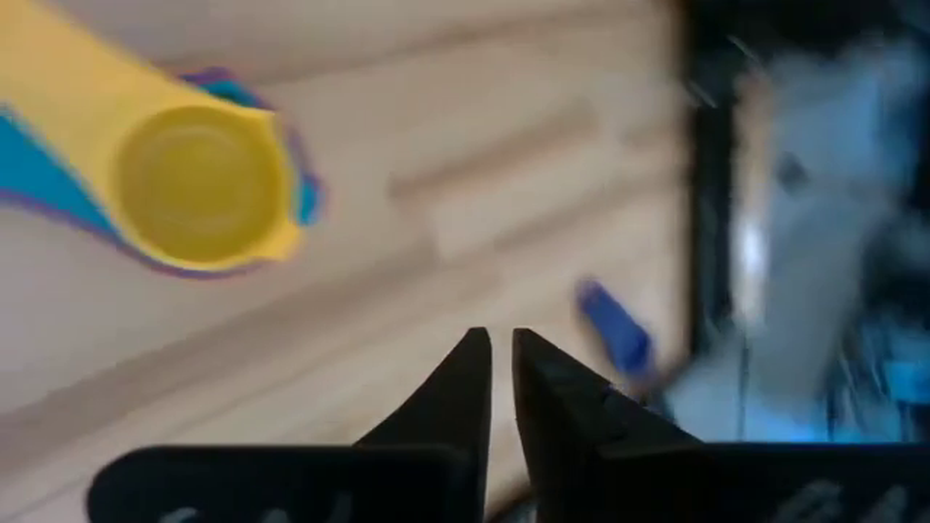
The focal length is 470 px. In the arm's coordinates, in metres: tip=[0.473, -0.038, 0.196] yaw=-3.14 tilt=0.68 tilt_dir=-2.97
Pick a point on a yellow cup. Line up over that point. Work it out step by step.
Yellow cup: at (176, 157)
Where the gripper would land: (257, 226)
Offset right in the image ≈ -0.041 m
Offset up in the image ≈ 0.039 m
Image right, in the arm's axes = (cos(yaw), sin(yaw)) = (cos(-3.14), sin(-3.14)) = (-1.000, -0.002)
Image up, in the arm's axes = (-sin(yaw), cos(yaw)) = (0.002, -1.000)
Move = offset right × image right + offset up × image up = -0.041 × (-1.000, -0.002) + 0.039 × (0.002, -1.000) = (0.041, -0.039) m
Goal = tip + move = (0.473, -0.038) + (0.041, -0.039) = (0.514, -0.077) m
Distance to move = √(0.041² + (-0.039)²) = 0.057 m
Lined up to begin with (within 0.02 m)? 0.057 ≥ 0.02, so no
